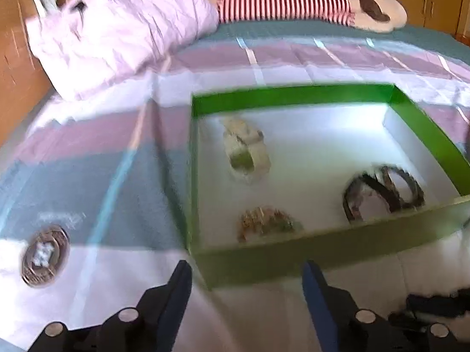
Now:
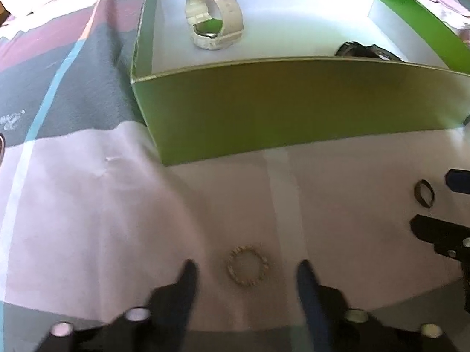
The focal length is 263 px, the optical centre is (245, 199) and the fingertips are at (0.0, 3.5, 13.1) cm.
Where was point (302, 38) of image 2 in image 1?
[321, 165]
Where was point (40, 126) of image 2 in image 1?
[102, 235]
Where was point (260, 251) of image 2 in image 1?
out of view
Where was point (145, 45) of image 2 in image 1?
[194, 196]
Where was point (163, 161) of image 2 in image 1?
[207, 285]
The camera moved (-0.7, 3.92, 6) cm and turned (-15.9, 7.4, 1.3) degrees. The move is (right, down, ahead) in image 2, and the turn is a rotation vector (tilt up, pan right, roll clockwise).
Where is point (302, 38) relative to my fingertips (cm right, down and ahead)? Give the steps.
Match in image 1: (321, 165)
Lens distortion: too large to triangulate
Depth ≈ 22.4 cm
Right of the camera ≈ 5.7 cm
Down from the camera ≈ -16.2 cm
Offset = (right, down, depth) - fingertips = (5.7, -16.2, 22.4) - (0.0, 3.5, 13.1) = (5.7, -19.7, 9.3) cm
Between the fingers? no
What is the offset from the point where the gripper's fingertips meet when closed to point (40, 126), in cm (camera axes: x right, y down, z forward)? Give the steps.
Match in image 1: (102, 235)
Lens distortion: too large to triangulate
Depth ≈ 16.9 cm
Right of the camera ≈ -17.7 cm
Down from the camera ≈ -6.3 cm
Offset = (right, down, depth) - fingertips = (-17.7, -6.3, 16.9) - (0.0, 3.5, 13.1) = (-17.7, -9.8, 3.8) cm
Between the fingers? no
